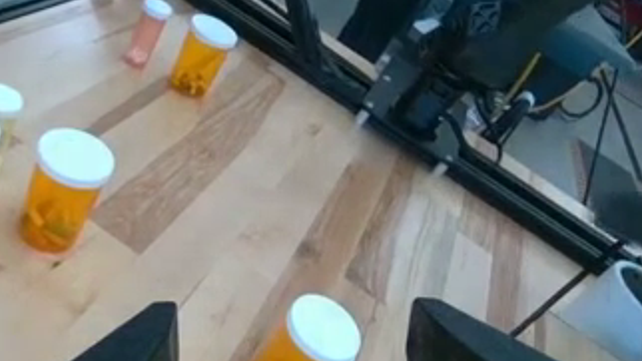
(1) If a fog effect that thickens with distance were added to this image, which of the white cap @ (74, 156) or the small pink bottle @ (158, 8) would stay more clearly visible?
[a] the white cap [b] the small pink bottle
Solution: [a]
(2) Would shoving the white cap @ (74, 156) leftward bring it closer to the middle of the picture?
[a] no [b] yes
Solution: [a]
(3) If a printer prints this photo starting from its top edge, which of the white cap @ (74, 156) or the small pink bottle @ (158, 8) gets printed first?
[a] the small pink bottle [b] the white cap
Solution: [a]
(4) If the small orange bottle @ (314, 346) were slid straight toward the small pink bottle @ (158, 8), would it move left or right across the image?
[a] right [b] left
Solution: [b]
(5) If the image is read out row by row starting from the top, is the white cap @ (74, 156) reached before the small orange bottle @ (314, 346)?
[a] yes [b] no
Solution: [a]
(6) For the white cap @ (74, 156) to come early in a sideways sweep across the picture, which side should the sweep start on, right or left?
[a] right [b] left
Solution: [b]
